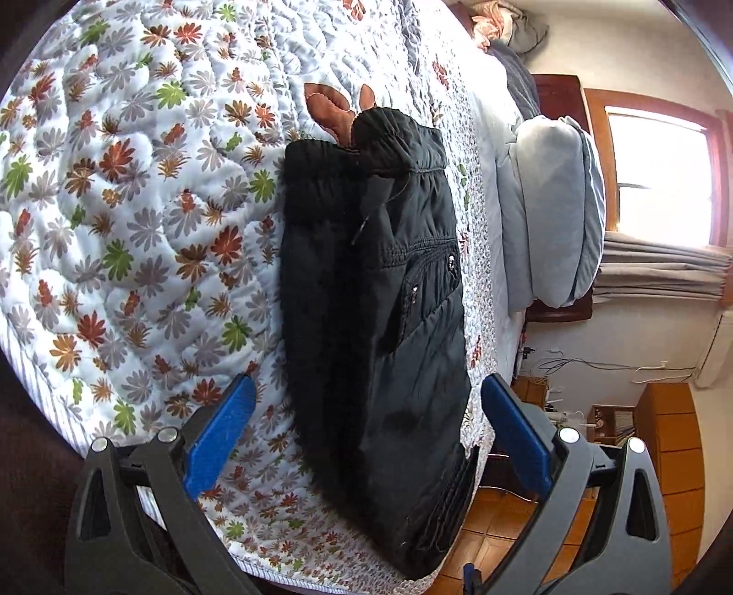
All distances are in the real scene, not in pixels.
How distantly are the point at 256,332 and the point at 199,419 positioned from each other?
0.160ft

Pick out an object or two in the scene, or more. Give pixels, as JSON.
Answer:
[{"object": "dresser", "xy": [668, 439]}]

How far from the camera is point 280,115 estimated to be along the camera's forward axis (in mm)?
112

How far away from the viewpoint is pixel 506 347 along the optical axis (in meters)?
1.068

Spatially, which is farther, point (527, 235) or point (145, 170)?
point (527, 235)

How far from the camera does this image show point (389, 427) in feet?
0.514

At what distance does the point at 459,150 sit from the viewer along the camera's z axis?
0.445 m

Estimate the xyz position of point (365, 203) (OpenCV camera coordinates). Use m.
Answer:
(-0.001, -0.039, 0.108)

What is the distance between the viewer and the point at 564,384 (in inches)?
85.64

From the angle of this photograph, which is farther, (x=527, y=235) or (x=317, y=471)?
(x=527, y=235)

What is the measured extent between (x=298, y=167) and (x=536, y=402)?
2691 millimetres

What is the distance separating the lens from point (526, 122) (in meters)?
0.740

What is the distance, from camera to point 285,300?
0.392ft

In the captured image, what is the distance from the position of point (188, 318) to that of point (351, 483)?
13.4 cm

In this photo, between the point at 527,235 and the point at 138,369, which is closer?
the point at 138,369

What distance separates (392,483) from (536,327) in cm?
235.0

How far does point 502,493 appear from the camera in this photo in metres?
1.487

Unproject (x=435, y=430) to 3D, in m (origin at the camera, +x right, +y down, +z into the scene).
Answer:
(0.064, 0.124, 0.246)
